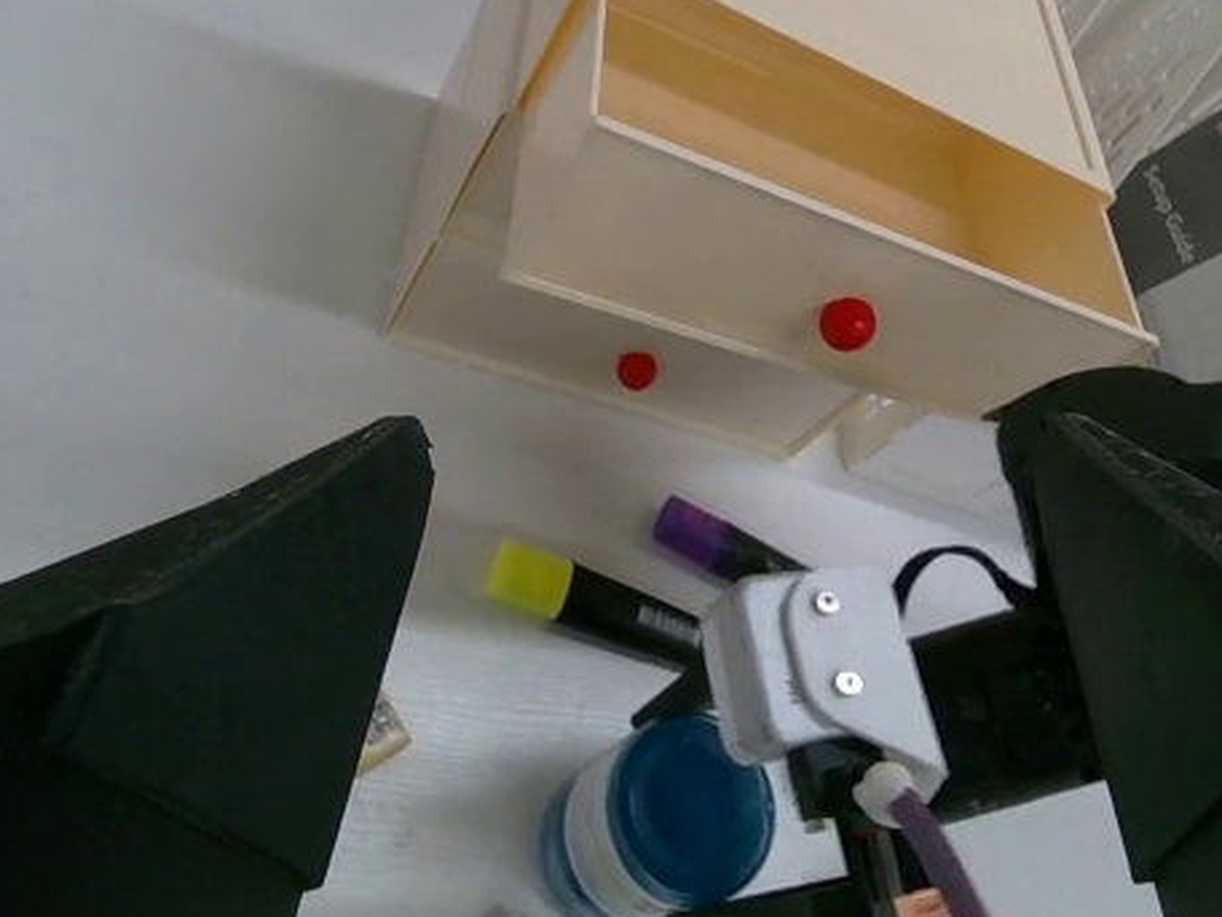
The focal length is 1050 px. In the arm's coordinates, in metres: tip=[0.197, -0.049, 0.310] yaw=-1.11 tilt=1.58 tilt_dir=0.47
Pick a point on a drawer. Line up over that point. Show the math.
Drawer: pixel (719, 180)
Spot straight below the gripper: (273, 874)
Gap right in the image: about 0.035 m
Gap up in the image: about 0.140 m
Image right, in the arm's axes = (cos(yaw), sin(yaw)) = (cos(-1.11), sin(-1.11)) = (0.445, -0.896)
Image up, in the arm's axes = (-sin(yaw), cos(yaw)) = (0.896, 0.445)
Move = gap right * image right + gap up * image up = 0.035 * (0.445, -0.896) + 0.140 * (0.896, 0.445) = (0.141, 0.031) m
New position = tip + move = (0.197, -0.049) + (0.141, 0.031) = (0.338, -0.018) m
Length of the move = sqrt(0.141^2 + 0.031^2) = 0.144 m
Already lined up (within 0.02 m)? 0.144 >= 0.02, so no
